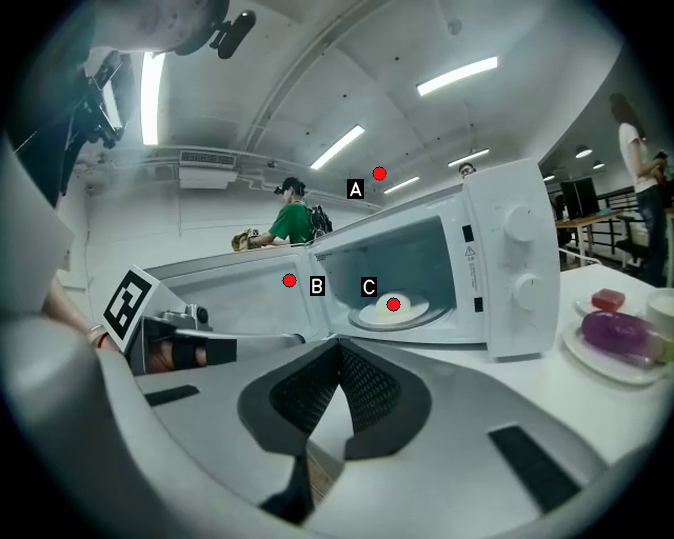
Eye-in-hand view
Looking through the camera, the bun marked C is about 0.3 m away.
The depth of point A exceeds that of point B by 4.7 m.
